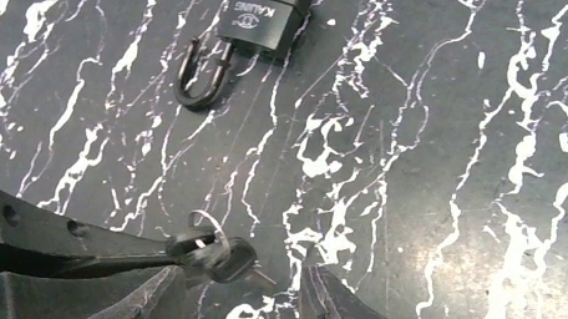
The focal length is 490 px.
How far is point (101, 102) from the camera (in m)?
0.396
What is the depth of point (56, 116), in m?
0.412
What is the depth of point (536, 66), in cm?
28.0
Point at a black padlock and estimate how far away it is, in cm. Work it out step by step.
Location: (268, 9)
Edge pixels: (225, 11), (286, 54)
Span in the image = sqrt((286 - 225)^2 + (54 - 11)^2) = 75 px
Actual span: about 5.3 cm
Depth = focal length * actual span / span in the image = 490 * 5.3 / 75 = 34.6 cm
